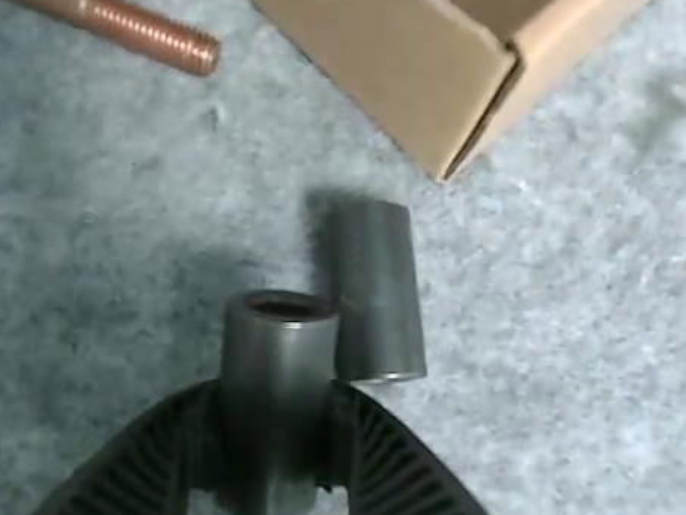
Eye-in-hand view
| pixel (440, 20) observed depth (m) | 0.114 |
| the dark sleeve seen at (277, 378) range from camera (m) | 0.107 |
| Euclidean pixel (194, 193)–pixel (634, 50) (m) | 0.114 |
| sensor-to-pixel (683, 374) distance (m) | 0.152 |
| distance between pixel (364, 210) and the dark sleeve seen at (277, 378) (m) | 0.049 |
| pixel (685, 124)/pixel (364, 210) farther from lens | pixel (685, 124) |
| straight-line distance pixel (683, 374) to pixel (685, 124) (m) | 0.061 |
| distance from camera to pixel (194, 193) (m) | 0.153 |
